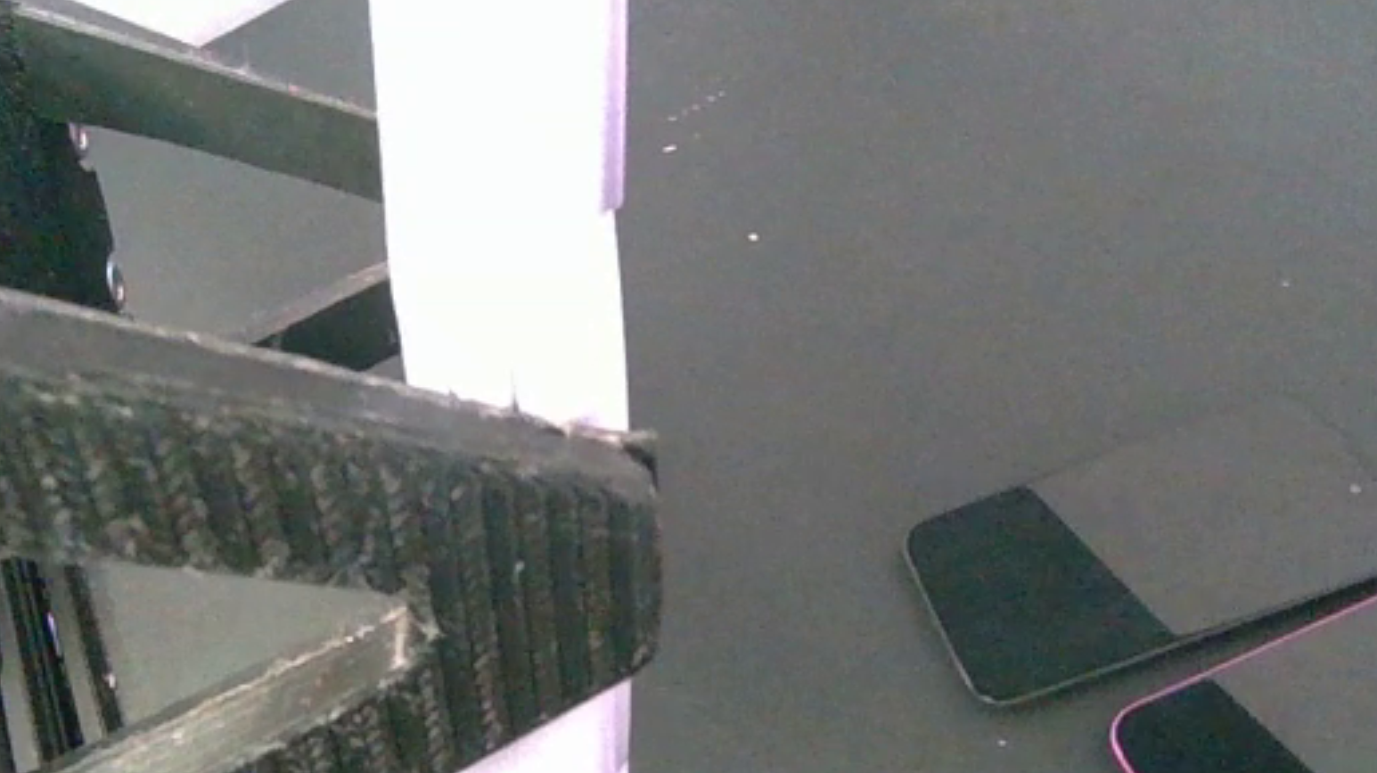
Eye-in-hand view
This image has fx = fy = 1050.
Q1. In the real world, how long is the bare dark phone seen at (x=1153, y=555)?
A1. approximately 14.2 centimetres

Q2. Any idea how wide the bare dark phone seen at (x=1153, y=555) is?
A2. approximately 6.9 centimetres

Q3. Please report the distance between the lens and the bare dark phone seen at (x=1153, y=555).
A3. approximately 33.6 centimetres

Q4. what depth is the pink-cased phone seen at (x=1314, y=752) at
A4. approximately 29.8 centimetres

